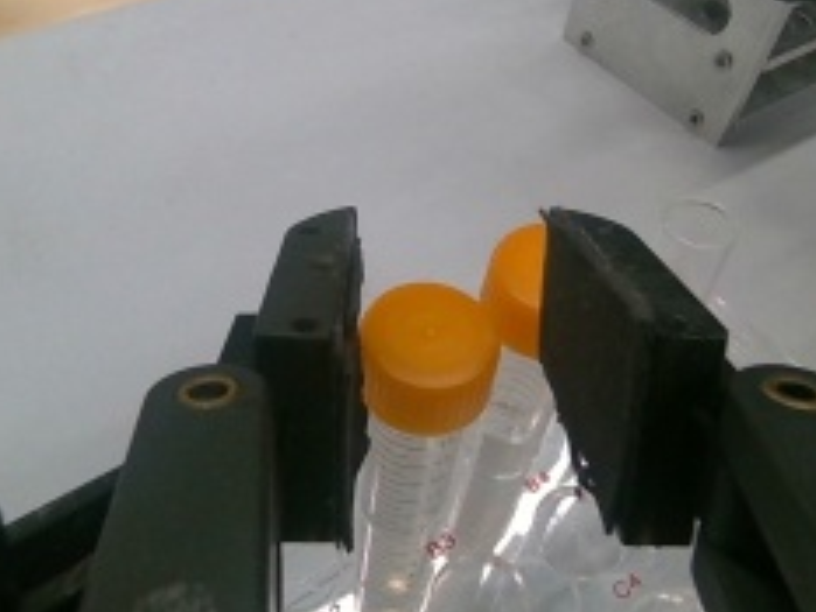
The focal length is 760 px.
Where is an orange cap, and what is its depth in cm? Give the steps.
Position in the image: (429, 340)
Endpoints: (430, 285), (430, 435)
Span in the image = 435 - 285 = 150 px
Real span ≈ 1.9 cm
Depth = focal length * real span / span in the image = 760 * 1.9 / 150 = 9.6 cm
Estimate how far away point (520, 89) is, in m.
0.358
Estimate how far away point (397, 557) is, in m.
0.142
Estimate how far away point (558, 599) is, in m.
0.194
